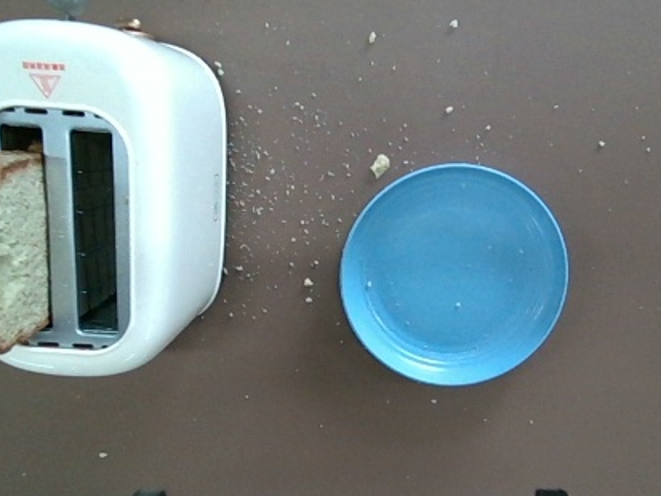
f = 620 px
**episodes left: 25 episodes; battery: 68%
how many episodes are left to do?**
25 episodes

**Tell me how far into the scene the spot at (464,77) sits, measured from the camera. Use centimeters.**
51.7

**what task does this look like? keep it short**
It looks like toasting bread, either loading it or moving it between toaster and plate.

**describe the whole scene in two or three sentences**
A white toaster sits at the left on a brown surface, with a slice of bread at one slot and the other slot empty. A round blue plate is to the right with a few crumbs on it. More crumbs are scattered over the surface, especially between the two.

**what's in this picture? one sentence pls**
A wrist or gripper camera view of kitchen items and food on a brown surface, with a white toaster, a slice of bread, a blue plate and scattered crumbs.

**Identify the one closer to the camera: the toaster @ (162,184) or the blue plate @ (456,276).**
toaster

